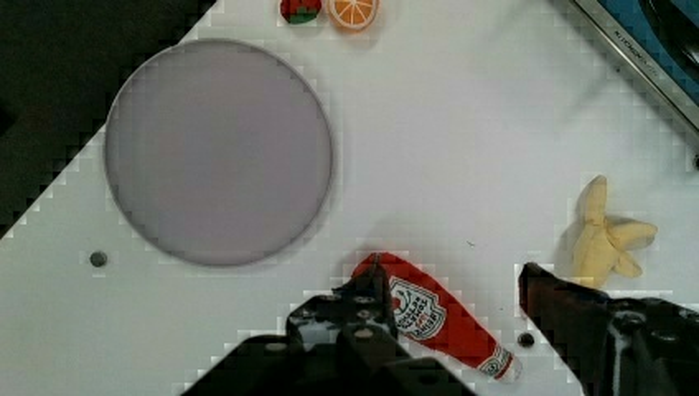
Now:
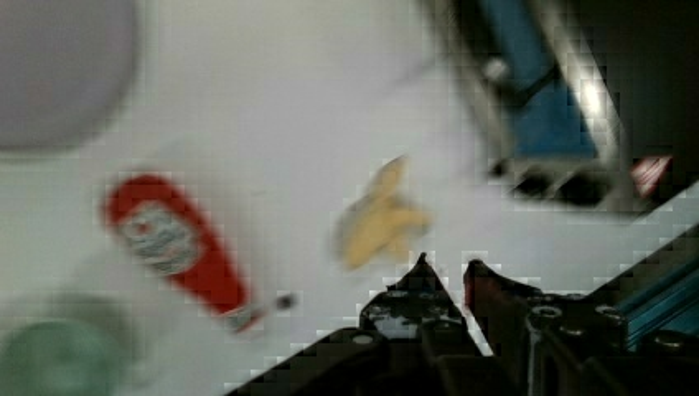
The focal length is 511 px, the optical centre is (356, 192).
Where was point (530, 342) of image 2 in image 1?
on the gripper
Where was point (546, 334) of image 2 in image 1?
on the gripper
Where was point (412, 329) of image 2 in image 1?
on the gripper
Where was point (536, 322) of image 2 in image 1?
on the gripper
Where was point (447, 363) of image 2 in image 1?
on the gripper
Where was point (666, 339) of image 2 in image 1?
on the gripper
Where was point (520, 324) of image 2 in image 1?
on the gripper
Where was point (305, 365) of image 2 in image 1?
on the gripper
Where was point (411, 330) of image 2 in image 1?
on the gripper
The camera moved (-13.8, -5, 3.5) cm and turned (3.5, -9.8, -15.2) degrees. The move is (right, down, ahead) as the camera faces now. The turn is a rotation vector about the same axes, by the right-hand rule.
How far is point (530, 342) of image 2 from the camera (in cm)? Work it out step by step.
In image 1: it moves with the camera, so can't triangulate
Depth ≈ 12.7 cm
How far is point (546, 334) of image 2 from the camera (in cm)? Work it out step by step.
In image 1: it moves with the camera, so can't triangulate
Depth ≈ 11.9 cm
